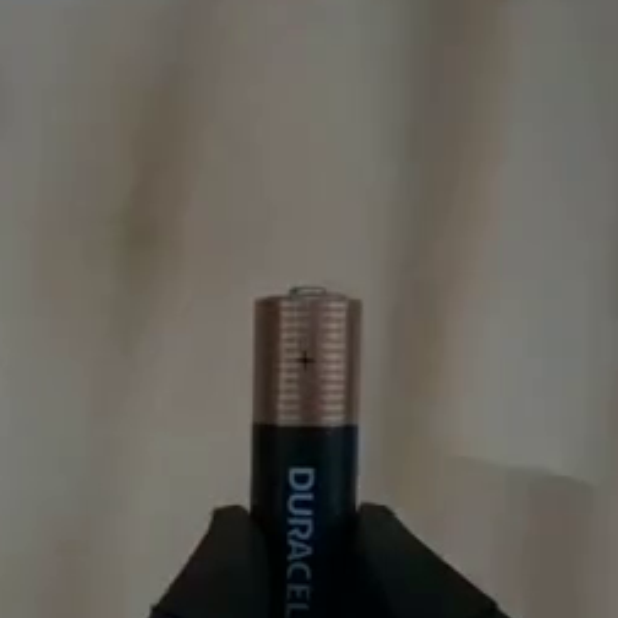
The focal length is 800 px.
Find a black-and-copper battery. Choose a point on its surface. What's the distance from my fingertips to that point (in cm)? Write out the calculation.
Where the fingertips would meet: pixel (292, 545), depth ≈ 10.9 cm
Black-and-copper battery: pixel (310, 320), depth ≈ 10.0 cm
Ahead = object depth − fingertip depth = 10.0 − 10.9 = -0.9 cm
Right of the fingertips ≈ 0.1 cm
Down from the fingertips ≈ -3.0 cm
Distance = √(ahead² + right² + down²) = √((-0.9)² + 0.1² + (-3.0)²) = 3.1 cm
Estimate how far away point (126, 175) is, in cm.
24.1
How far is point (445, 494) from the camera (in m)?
0.227
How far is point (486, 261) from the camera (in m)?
0.235
